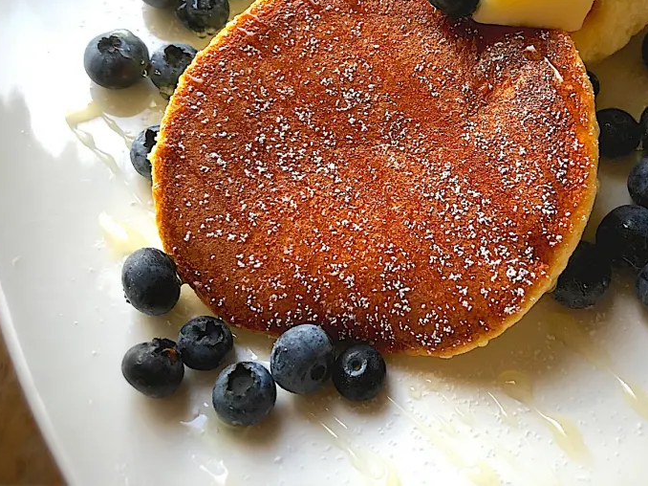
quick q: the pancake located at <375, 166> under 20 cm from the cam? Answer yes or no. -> No
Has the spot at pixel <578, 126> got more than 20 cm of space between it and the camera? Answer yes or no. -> Yes
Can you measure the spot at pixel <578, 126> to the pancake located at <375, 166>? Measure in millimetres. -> The Euclidean distance from the spot at pixel <578, 126> to the pancake located at <375, 166> measures 47 mm.
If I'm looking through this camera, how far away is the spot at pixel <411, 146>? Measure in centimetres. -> The distance between the lens and the spot at pixel <411, 146> is 28.2 cm.
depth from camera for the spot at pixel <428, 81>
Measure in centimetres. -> The camera sees the spot at pixel <428, 81> at a depth of 28.6 cm.
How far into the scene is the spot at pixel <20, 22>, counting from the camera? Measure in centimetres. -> Measured from the camera, the spot at pixel <20, 22> is 31.3 cm away.
